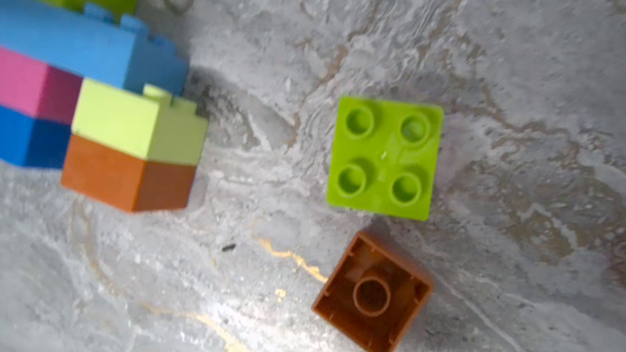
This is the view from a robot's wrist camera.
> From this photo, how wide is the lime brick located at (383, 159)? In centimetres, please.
Approximately 3.1 cm.
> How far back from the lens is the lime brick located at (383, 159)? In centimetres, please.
The depth is 10.5 cm.
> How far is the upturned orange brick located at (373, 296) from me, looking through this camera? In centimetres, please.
That's 12.9 cm.
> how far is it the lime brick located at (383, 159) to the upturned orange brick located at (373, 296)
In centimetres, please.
Around 5.0 cm, point to point.
